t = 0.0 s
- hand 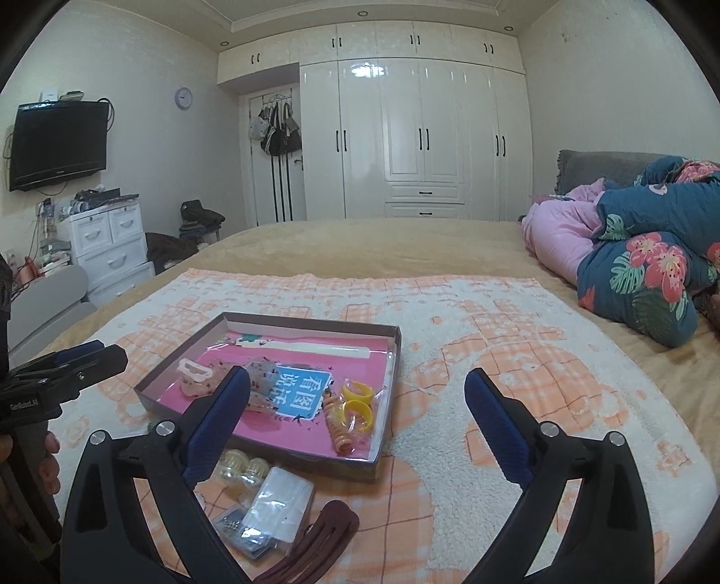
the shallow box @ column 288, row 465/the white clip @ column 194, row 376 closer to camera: the shallow box
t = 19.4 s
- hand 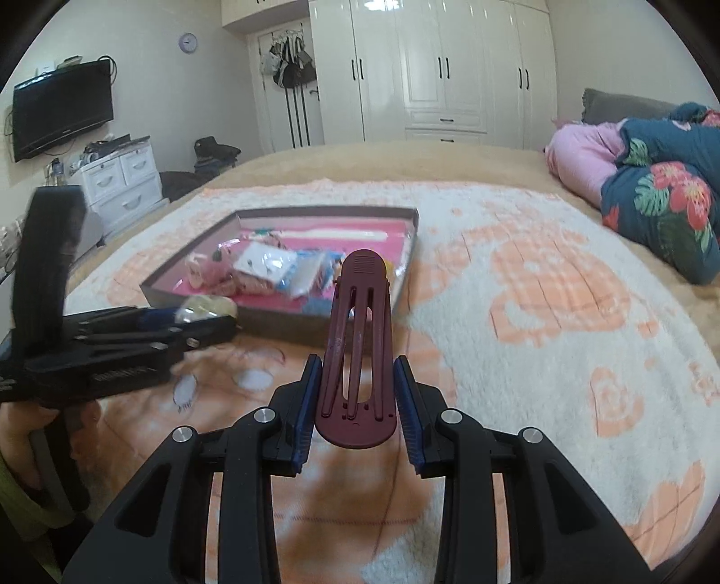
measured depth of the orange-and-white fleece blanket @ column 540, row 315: 8.5 in
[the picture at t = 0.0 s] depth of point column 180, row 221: 82.0 in
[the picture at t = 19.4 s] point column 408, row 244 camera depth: 13.5 in
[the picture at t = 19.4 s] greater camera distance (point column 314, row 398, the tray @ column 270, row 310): the tray @ column 270, row 310
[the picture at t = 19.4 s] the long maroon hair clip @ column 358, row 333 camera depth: 4.8 in
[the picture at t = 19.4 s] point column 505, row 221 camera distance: 15.0 in
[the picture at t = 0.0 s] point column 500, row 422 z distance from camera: 2.9 in
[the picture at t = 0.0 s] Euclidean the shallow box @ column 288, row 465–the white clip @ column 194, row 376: 6.9 in
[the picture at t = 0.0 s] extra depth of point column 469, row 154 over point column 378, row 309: 69.7 in
